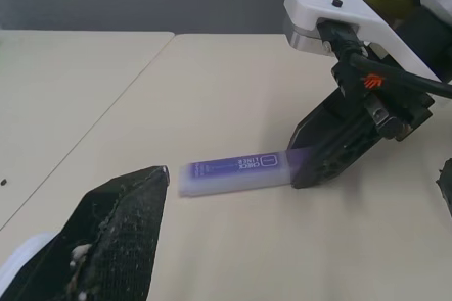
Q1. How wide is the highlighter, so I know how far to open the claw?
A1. About 25 millimeters

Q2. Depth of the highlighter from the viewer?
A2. About 287 millimeters

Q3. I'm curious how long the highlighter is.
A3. About 88 millimeters

